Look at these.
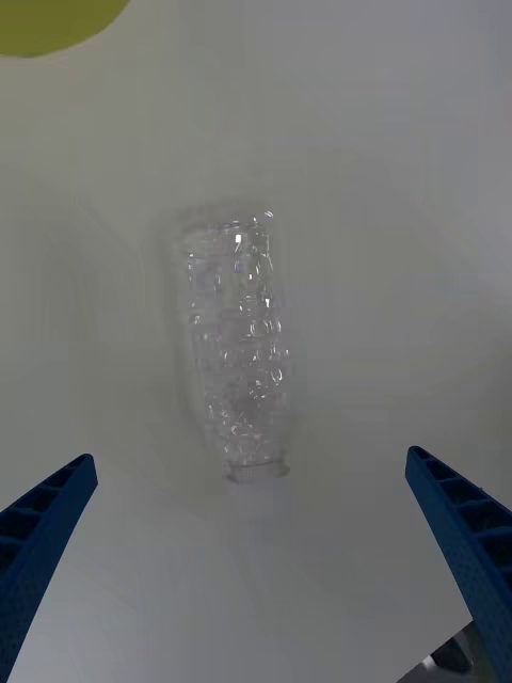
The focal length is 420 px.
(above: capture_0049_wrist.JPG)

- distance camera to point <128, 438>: 9.6 inches
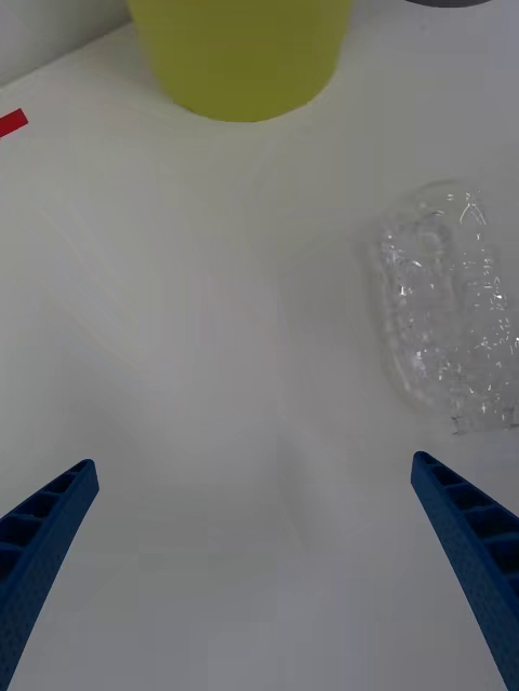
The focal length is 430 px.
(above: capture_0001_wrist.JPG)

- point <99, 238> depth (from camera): 12.1 inches
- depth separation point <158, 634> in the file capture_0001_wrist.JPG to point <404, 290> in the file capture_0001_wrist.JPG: 1.9 inches
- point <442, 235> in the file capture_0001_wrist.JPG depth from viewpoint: 11.4 inches
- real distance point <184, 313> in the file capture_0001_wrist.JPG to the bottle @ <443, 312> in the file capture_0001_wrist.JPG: 6.7 inches
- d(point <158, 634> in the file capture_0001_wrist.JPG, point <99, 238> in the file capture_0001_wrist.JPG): 10.1 inches
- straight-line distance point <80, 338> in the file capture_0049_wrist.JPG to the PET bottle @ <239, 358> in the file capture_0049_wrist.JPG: 3.7 inches
